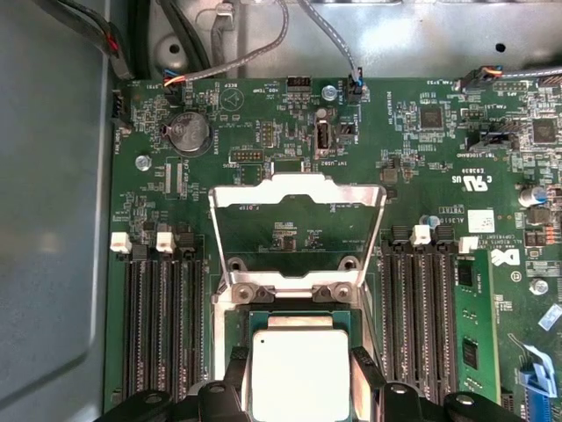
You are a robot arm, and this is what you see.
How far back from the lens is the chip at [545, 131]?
6.9 in
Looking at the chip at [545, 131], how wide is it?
0.5 in
